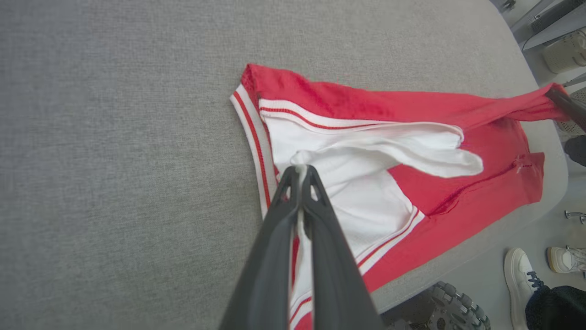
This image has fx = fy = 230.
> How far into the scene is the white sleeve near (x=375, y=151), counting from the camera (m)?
0.169
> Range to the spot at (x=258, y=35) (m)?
0.202
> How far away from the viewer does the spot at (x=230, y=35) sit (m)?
0.193
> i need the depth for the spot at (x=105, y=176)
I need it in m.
0.141
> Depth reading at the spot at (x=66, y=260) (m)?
0.127
